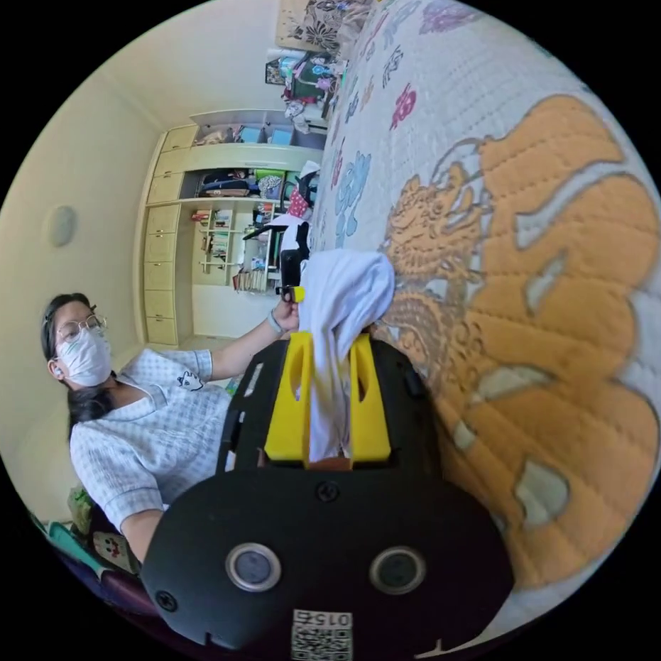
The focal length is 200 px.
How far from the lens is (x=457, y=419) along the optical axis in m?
0.064

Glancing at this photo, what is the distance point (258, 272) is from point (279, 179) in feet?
4.297

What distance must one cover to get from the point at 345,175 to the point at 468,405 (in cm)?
34.9

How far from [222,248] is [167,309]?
1.291m

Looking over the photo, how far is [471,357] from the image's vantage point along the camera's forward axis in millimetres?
61

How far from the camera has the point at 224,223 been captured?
2.652 m

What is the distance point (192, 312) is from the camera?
3.085 meters

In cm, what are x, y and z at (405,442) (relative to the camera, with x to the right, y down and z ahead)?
(2.6, 3.9, 6.0)

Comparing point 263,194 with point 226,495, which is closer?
point 226,495

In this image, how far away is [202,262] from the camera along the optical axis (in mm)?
2843

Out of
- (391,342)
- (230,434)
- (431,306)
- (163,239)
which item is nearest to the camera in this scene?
(230,434)

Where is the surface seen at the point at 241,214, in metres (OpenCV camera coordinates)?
(-1.385, -1.817, 2.678)

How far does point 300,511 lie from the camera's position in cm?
3.8

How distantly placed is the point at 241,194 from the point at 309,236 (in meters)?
2.215

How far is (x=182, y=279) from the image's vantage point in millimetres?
2642

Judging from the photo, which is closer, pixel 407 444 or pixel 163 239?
pixel 407 444

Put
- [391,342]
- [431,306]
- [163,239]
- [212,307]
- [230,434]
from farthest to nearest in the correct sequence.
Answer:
[212,307]
[163,239]
[391,342]
[431,306]
[230,434]

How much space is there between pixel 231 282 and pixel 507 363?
3564mm

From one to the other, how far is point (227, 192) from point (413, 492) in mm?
3243

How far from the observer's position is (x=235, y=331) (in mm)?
3332

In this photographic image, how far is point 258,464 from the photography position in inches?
2.09

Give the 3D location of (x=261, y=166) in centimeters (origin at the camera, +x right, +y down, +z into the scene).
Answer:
(-91.6, -219.1, 207.3)
